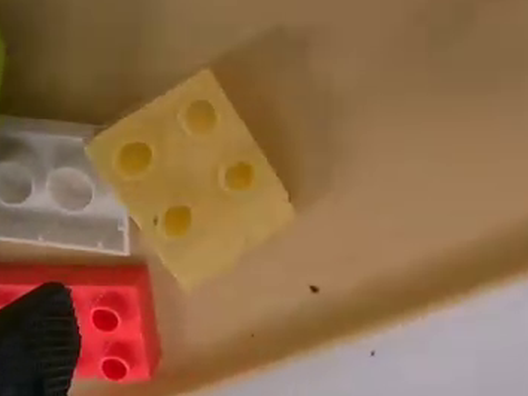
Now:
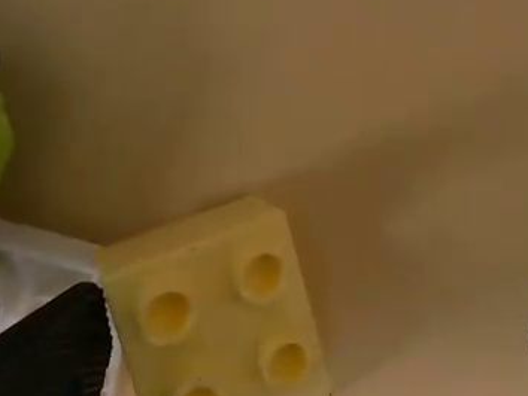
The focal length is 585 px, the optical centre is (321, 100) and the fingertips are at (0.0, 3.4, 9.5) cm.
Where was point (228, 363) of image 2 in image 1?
[192, 185]
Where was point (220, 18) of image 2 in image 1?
out of view
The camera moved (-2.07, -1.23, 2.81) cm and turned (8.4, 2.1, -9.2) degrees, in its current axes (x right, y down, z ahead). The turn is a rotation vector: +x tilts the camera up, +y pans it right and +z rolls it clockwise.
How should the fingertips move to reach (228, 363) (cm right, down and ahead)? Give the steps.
Same point in image 1: (192, 185)
Lens distortion: small
Corrected for the turn = (192, 185) rotated by (-8.4, -2.1, 9.2) degrees = (146, 251)
Parallax in y = 251 - 363 = -112 px
Pixels from centre = 251 - 100 = 151 px
Depth = (focal length · move down - pixels from centre · move ahead) / parallax = (585 · (-1.23) - 151 · 2.81) / (-112) = (-719.55 - 424.31) / (-112) = -1143.86 / (-112) = 10.2 cm
Right of the camera = (x - centre x) · depth / focal length = (228 - 321) · 10.2 / 585 = -1.6 cm
Down from the camera = (y - centre y) · depth / focal length = (363 - 100) · 10.2 / 585 = 4.6 cm
Offset = (right, down, depth) - fingertips = (-1.6, 4.6, 10.2) - (0.0, 3.4, 9.5) = (-1.6, 1.2, 0.7) cm
Is that point where the fingertips would close? maybe
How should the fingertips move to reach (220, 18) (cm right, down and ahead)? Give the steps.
Same point in image 1: out of view, so can't triangulate
Estimated depth ≈ 11.8 cm
Right of the camera = (x - centre x) · depth / focal length = (220 - 321) · 11.8 / 585 = -2.0 cm
Down from the camera = (y - centre y) · depth / focal length = (18 - 100) · 11.8 / 585 = -1.7 cm
Offset = (right, down, depth) - fingertips = (-2.0, -1.7, 11.8) - (0.0, 3.4, 9.5) = (-2.0, -5.1, 2.3) cm
Is that point where the fingertips would close? no
